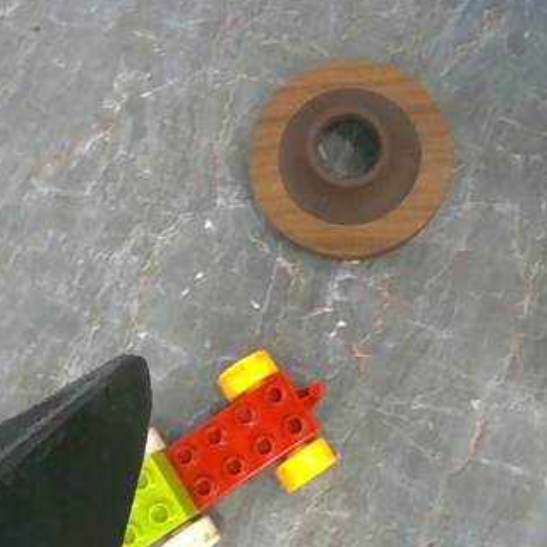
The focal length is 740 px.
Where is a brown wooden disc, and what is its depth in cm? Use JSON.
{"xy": [347, 216], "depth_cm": 35.7}
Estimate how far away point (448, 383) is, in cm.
35.6
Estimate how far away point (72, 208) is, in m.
0.380
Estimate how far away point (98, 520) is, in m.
0.117
